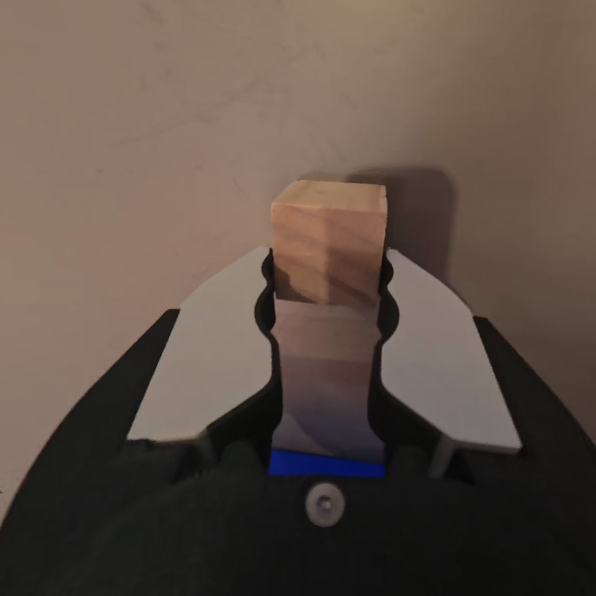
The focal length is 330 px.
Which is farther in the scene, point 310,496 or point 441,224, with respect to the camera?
point 441,224

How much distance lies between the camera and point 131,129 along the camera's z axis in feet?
0.481

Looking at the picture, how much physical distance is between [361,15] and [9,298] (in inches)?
9.64

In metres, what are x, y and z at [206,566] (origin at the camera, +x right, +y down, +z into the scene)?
(-0.011, 0.034, 0.047)

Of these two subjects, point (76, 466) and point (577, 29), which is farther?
point (577, 29)

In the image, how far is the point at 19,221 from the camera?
0.186 meters

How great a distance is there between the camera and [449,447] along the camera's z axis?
0.201ft

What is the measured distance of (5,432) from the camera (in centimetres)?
30.6

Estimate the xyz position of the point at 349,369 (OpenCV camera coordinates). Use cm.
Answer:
(3.2, 4.1, 19.4)

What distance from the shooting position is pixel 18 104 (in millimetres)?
152

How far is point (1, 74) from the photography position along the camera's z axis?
146 millimetres

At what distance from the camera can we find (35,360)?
0.247 m

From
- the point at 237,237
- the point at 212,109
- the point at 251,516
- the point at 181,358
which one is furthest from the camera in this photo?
the point at 237,237

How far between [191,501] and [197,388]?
0.080 feet

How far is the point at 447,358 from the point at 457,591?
0.144 ft

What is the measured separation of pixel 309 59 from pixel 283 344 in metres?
0.139

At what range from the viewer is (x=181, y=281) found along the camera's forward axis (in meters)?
0.185
